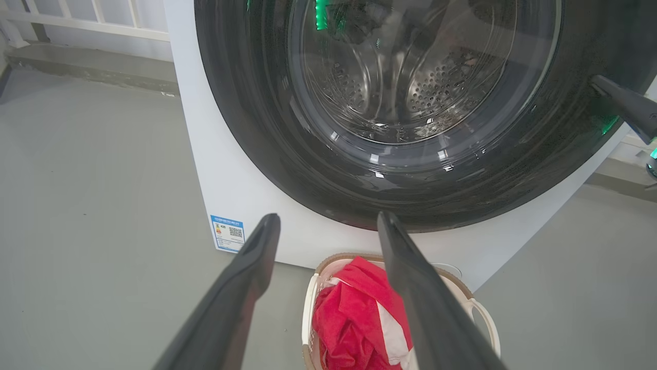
Taking depth into account, what's the distance between point [522, 178] and the perforated steel drum @ [436, 87]? Use a full sentence.
The distance separating point [522, 178] and the perforated steel drum @ [436, 87] is roughly 16.1 centimetres.

the perforated steel drum @ [436, 87] further from lens than point [119, 346]
no

Which one is closer up, point [178, 139] or point [522, 178]? Use a full sentence.
Between point [178, 139] and point [522, 178], the one that comes first in depth is point [522, 178].

Point [147, 108] vs point [132, 261]: how much deeper into the scene is the first? Use a full sentence.
Depth-wise, point [147, 108] exceeds point [132, 261] by 45.8 centimetres.

Is the distance from the camera to point [477, 266] greater than the distance to point [345, 191]?
yes

